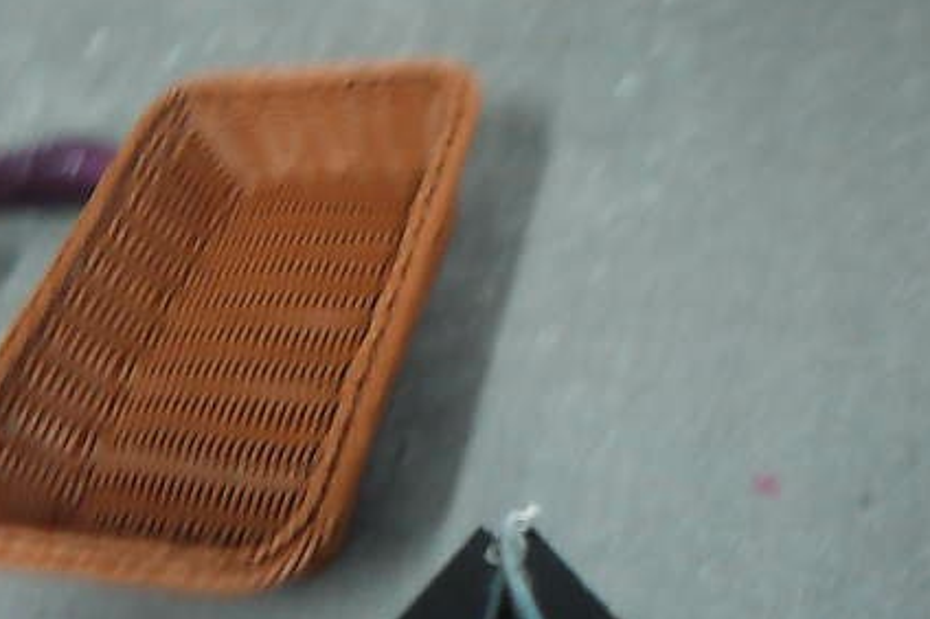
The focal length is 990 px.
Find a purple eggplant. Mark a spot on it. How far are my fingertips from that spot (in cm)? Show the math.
Where the fingertips would meet: pixel (516, 547), depth ≈ 13.4 cm
Purple eggplant: pixel (58, 172), depth ≈ 57.2 cm
Ahead = object depth - fingertip depth = 57.2 - 13.4 = 43.8 cm
Right of the fingertips ≈ -26.4 cm
Down from the fingertips ≈ -13.2 cm
Total distance = √(ahead² + right² + down²) = √(43.8² + (-26.4)² + (-13.2)²) = 52.8 cm
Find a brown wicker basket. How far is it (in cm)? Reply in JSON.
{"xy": [165, 426], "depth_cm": 47.0}
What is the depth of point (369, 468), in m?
0.44
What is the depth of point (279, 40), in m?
0.65
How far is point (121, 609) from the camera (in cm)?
42.6
